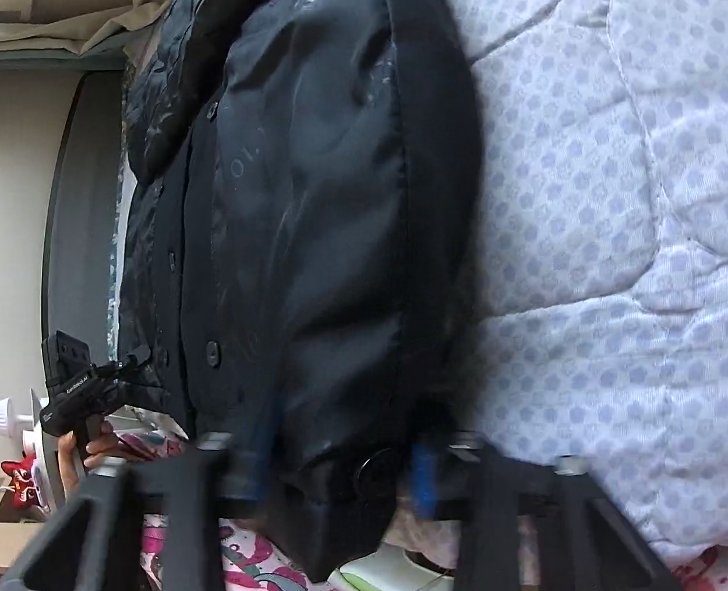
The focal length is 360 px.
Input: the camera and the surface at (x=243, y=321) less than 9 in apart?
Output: Yes
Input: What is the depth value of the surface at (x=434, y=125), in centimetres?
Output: 8.4 cm
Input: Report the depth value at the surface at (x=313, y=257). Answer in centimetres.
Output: 9.6 cm
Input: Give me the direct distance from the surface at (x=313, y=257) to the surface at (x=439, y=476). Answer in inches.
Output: 2.5 in
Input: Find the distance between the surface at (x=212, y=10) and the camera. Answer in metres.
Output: 0.161 m
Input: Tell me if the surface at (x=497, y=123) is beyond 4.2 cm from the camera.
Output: Yes
